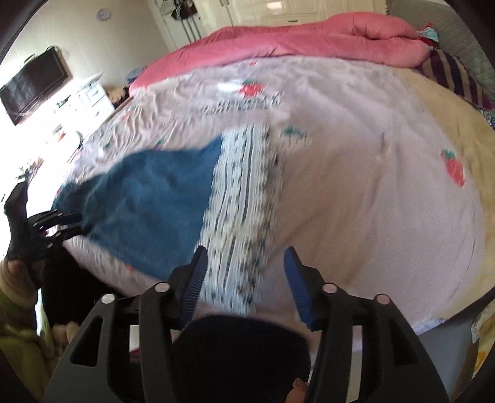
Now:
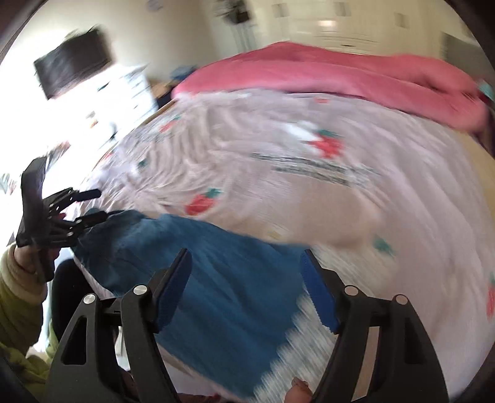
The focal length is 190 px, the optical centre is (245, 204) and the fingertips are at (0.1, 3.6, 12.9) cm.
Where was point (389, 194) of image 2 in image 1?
[300, 103]
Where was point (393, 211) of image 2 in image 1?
[303, 111]
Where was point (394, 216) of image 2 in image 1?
[304, 113]
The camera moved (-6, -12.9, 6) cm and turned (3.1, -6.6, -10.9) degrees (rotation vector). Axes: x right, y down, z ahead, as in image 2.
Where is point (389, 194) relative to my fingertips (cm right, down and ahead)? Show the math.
Same point in image 1: (300, 103)
Lens distortion: too large to triangulate
Depth ≈ 24.2 cm
Right of the camera ≈ 23.1 cm
Down from the camera ≈ -1.5 cm
Offset = (right, down, depth) − fingertips = (23.1, -1.5, 24.2) − (0.1, 3.6, 12.9) = (23.0, -5.1, 11.3) cm
If I closed now, would that point be between the fingertips? no
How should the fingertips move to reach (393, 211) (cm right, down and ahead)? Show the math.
Same point in image 1: (303, 111)
Lens distortion: too large to triangulate
Depth ≈ 22.2 cm
Right of the camera ≈ 22.3 cm
Down from the camera ≈ 1.2 cm
Offset = (right, down, depth) − fingertips = (22.3, 1.2, 22.2) − (0.1, 3.6, 12.9) = (22.2, -2.4, 9.3) cm
If I closed now, would that point be between the fingertips? no
